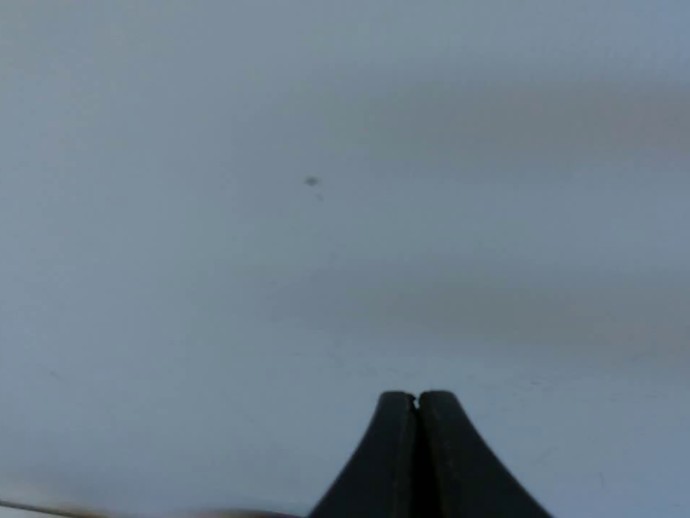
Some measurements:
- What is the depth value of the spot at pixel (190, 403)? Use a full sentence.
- Along the camera's viewing axis, the spot at pixel (190, 403) is 40.1 cm out.
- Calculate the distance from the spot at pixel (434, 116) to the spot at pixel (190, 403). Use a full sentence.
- Measured in 3D, the distance from the spot at pixel (434, 116) to the spot at pixel (190, 403) is 22.4 cm.
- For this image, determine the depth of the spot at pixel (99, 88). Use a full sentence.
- Along the camera's viewing axis, the spot at pixel (99, 88) is 35.8 cm out.
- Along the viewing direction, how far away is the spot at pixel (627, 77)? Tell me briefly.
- The spot at pixel (627, 77) sits 29.0 cm from the camera.
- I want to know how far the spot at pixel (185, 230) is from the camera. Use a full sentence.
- From the lens, the spot at pixel (185, 230) is about 36.8 cm away.
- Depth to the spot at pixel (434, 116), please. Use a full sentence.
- The spot at pixel (434, 116) is at a depth of 31.6 cm.
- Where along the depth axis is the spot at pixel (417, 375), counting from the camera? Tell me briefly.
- The depth of the spot at pixel (417, 375) is 35.3 cm.
